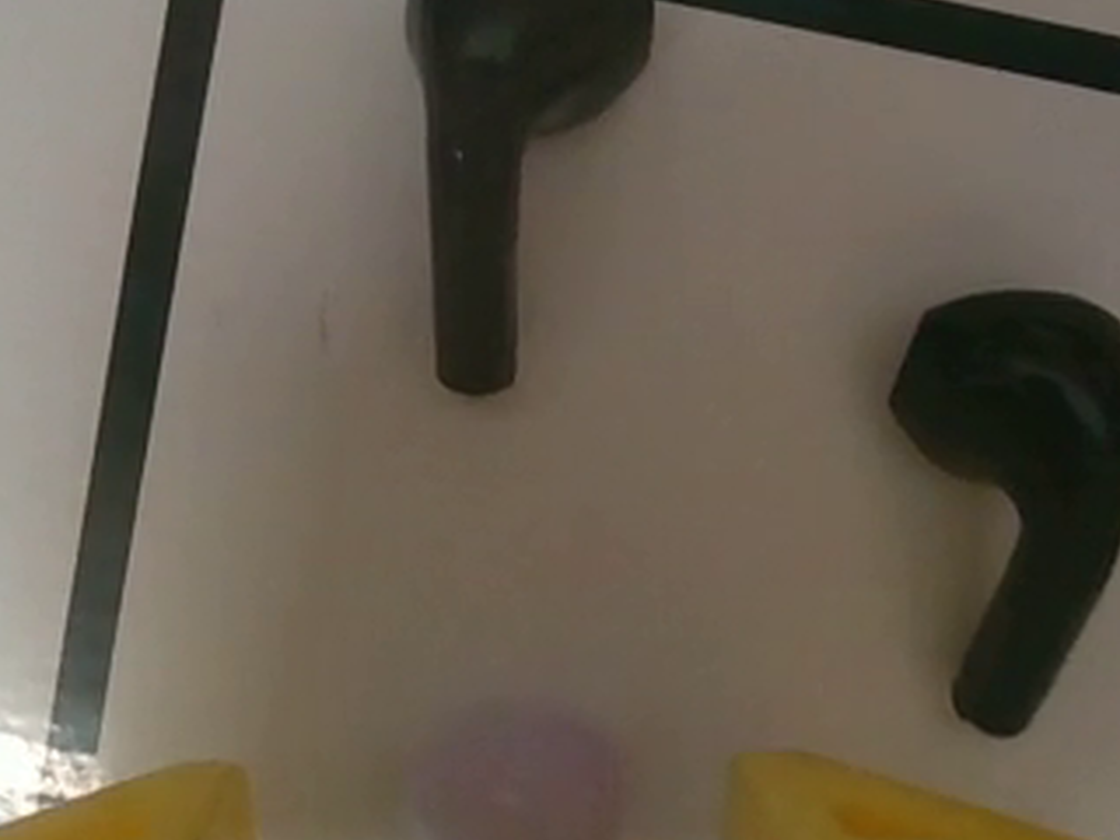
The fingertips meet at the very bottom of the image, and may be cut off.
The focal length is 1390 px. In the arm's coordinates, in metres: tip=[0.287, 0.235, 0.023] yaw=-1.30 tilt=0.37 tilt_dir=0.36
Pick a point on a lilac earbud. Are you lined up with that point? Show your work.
Lilac earbud: at (516, 792)
Where the gripper would land: (492, 752)
Gap right in the picture ≈ 0.002 m
Gap up in the picture ≈ -0.003 m
Picture right, in the arm's axes = (cos(yaw), sin(yaw)) = (cos(-1.30), sin(-1.30)) = (0.267, -0.964)
Picture up, in the arm's axes = (-sin(yaw), cos(yaw)) = (0.964, 0.267)
Move = gap right × picture right + gap up × picture up = 0.002 × (0.267, -0.964) + (-0.003) × (0.964, 0.267) = (-0.002, -0.003) m
New position = tip + move = (0.287, 0.235) + (-0.002, -0.003) = (0.285, 0.232) m
Length of the move = √((-0.002)² + (-0.003)²) = 0.004 m
Lined up (within 0.02 m)? 0.004 < 0.02, so yes
